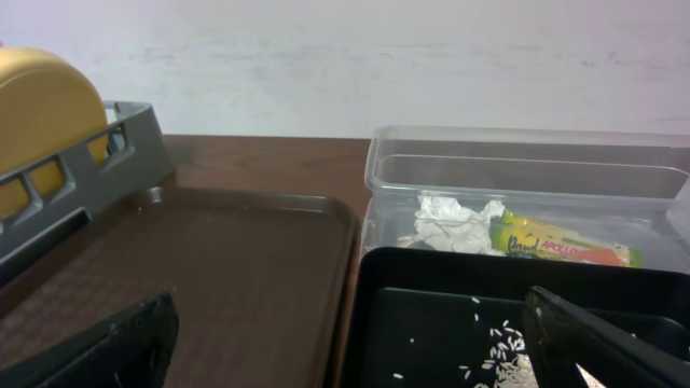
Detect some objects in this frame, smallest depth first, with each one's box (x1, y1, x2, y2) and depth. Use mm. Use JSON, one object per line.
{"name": "black tray", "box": [341, 248, 690, 388], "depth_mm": 290}
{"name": "yellow snack wrapper", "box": [491, 210, 641, 267], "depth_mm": 328}
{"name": "brown tray", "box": [0, 189, 356, 387], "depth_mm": 332}
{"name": "yellow plate", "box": [0, 47, 108, 220], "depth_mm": 344}
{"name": "crumpled white tissue", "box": [415, 192, 505, 255], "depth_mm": 350}
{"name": "clear plastic container", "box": [362, 127, 690, 273], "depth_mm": 374}

